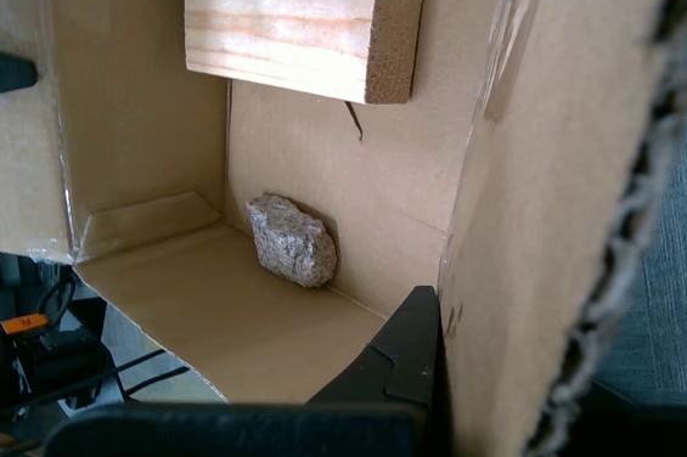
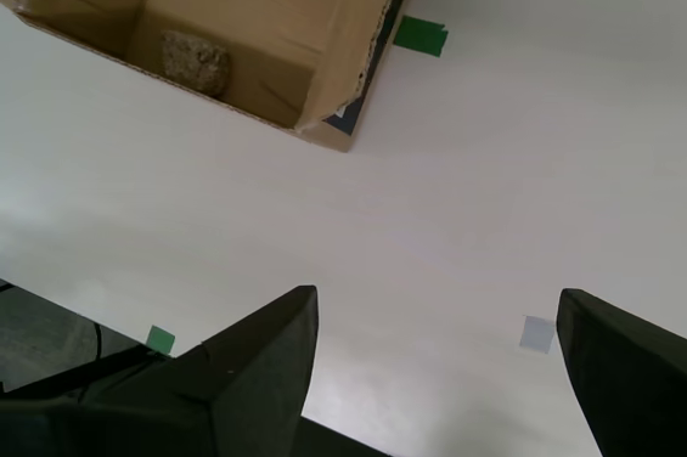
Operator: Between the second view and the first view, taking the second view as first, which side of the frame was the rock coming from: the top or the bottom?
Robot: The top
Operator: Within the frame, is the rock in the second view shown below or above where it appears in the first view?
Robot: Above
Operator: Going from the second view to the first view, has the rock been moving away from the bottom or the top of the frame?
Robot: The top
